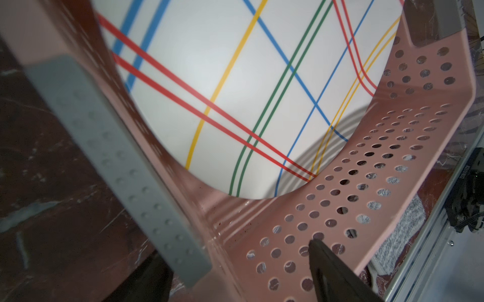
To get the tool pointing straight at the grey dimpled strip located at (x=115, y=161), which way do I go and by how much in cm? 3.9 left / 6.2 up
